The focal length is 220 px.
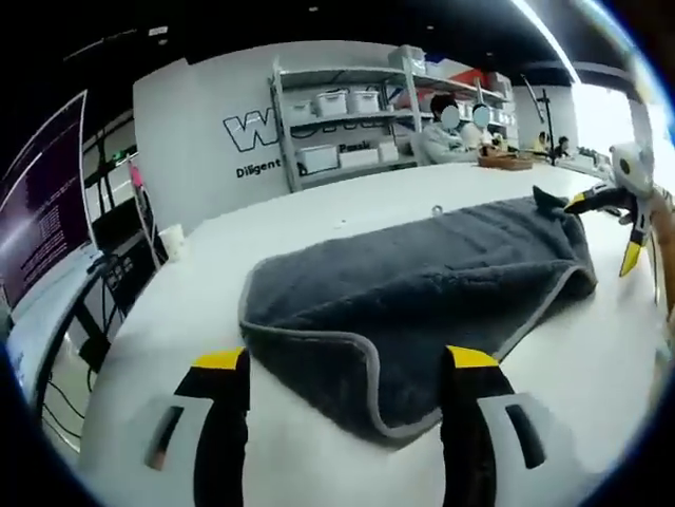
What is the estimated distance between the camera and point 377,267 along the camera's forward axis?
0.28 metres

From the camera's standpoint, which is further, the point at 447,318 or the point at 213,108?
the point at 213,108

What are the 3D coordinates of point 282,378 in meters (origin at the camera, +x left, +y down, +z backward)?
(0.048, 0.101, -0.156)

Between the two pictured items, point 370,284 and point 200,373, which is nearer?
point 200,373

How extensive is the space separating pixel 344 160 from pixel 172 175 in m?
1.98

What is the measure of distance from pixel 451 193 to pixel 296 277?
492 mm

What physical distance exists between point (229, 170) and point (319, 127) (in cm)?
118.5

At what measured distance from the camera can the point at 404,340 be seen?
0.547 feet

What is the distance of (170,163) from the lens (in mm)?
1794

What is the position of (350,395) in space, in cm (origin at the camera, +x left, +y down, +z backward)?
(-0.6, 9.7, -13.1)

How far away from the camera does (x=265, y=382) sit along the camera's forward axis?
15.3cm

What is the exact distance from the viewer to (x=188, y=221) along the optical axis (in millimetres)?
2124

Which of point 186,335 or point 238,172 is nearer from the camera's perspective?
point 186,335

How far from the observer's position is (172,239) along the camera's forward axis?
444 mm

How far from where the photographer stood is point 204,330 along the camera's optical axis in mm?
221

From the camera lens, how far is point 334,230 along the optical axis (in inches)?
17.13

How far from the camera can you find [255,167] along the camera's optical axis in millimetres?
2317

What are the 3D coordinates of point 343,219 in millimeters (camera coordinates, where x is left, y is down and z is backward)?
(-3, -76, -490)

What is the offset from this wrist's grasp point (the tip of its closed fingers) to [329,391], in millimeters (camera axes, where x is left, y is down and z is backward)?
(6, 47, -13)

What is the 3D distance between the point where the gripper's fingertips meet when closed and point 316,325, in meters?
0.07

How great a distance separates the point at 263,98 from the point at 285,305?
2.73m

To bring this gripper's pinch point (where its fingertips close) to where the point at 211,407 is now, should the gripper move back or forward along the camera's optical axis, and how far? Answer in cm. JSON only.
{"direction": "back", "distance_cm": 6.6}

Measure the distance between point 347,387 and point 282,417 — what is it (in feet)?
0.18

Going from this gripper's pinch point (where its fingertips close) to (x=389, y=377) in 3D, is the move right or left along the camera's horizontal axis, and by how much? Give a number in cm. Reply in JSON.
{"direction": "right", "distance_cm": 3.7}

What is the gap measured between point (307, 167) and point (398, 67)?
1.87 m

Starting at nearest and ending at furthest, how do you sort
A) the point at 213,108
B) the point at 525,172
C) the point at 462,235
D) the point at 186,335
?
the point at 186,335
the point at 462,235
the point at 525,172
the point at 213,108

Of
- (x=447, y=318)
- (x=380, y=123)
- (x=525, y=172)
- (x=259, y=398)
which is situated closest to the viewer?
(x=259, y=398)
